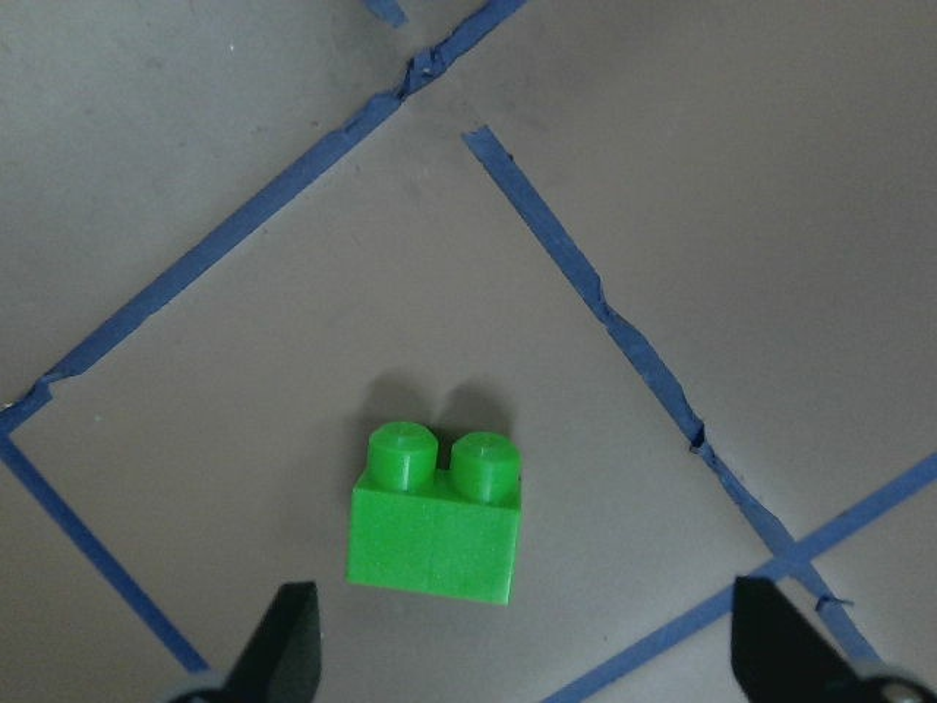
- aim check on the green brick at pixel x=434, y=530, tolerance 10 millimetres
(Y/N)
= N
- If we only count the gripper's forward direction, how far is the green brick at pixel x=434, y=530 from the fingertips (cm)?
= 8.6
